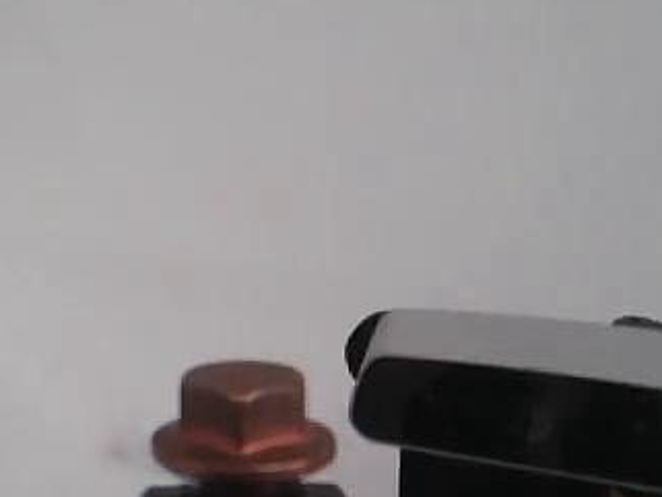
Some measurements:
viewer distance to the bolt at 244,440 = 10.4 cm
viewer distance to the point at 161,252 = 69.3 cm
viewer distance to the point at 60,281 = 70.5 cm
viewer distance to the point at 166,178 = 68.1 cm
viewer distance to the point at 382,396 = 21.6 cm
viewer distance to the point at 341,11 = 64.3 cm
